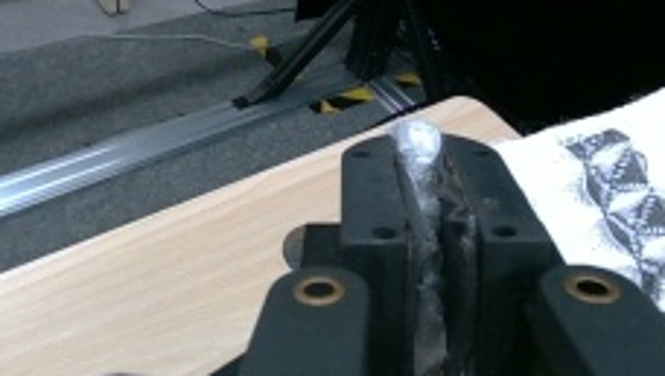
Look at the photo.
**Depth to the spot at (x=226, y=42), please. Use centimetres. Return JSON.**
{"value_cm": 162}

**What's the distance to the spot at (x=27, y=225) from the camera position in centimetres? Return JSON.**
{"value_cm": 118}

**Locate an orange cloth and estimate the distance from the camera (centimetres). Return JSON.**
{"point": null, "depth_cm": null}

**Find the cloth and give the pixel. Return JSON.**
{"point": [634, 199]}

